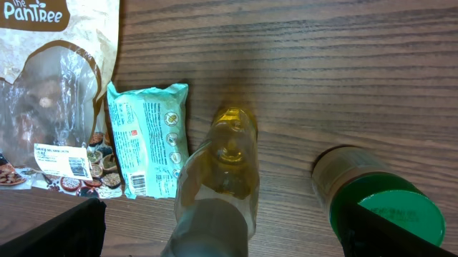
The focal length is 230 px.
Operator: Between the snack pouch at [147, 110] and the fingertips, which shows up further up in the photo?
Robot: the snack pouch at [147, 110]
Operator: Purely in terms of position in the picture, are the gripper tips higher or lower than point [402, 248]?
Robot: higher
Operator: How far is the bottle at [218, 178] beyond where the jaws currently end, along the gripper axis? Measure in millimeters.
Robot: 14
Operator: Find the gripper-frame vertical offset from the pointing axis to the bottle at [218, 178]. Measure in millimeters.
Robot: up 6
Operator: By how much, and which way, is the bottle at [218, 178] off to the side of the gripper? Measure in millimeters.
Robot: left 4
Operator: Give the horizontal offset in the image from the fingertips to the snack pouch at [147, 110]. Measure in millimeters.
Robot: left 72
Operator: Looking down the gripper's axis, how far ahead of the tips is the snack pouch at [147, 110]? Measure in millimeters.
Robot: 123
